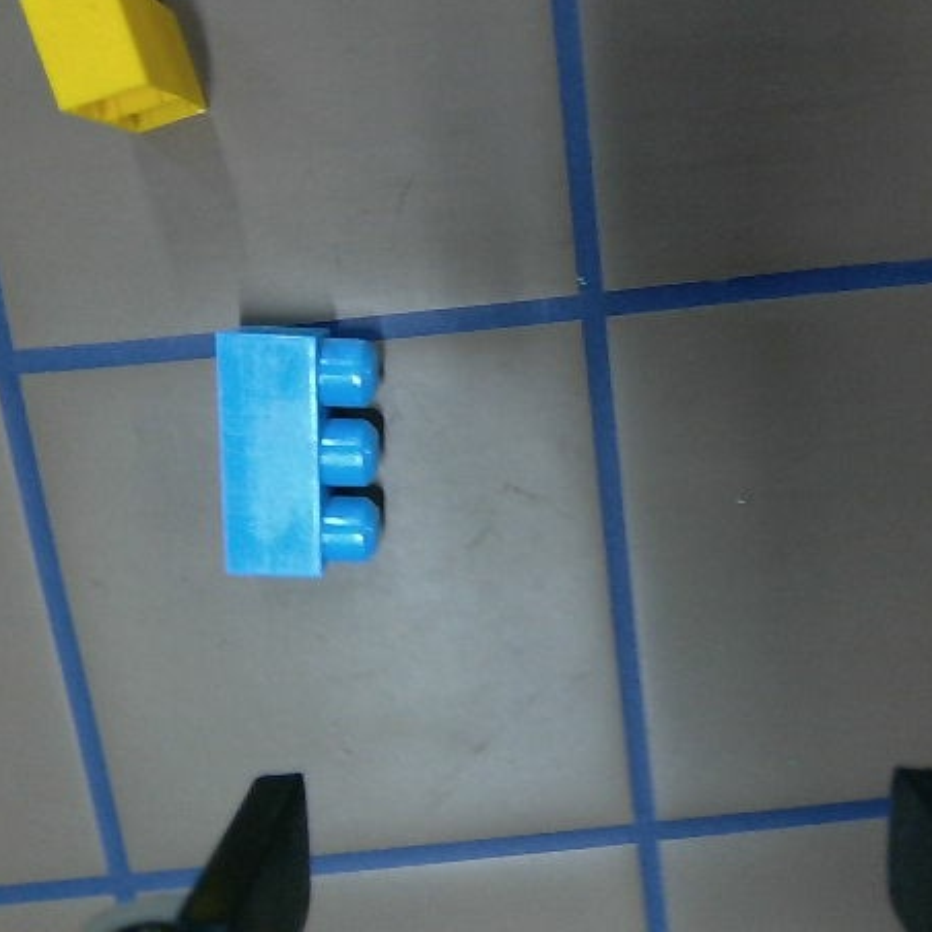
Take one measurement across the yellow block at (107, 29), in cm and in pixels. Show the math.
Physical size ≈ 4.6 cm
Edges: (41, 54), (167, 8)
Size in the image = √((167 - 41)² + (54 - 8)²) = 134 px
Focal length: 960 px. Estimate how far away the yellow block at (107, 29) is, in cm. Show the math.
Depth = focal length · physical size / size in the image = 960 · 4.6 / 134 = 33.0 cm
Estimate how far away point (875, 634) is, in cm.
38.4
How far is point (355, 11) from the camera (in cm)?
33.7
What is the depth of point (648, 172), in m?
0.348
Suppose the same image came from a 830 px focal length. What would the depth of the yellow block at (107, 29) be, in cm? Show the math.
Depth = focal length · physical size / size in the image = 830 · 4.6 / 134 = 28.5 cm
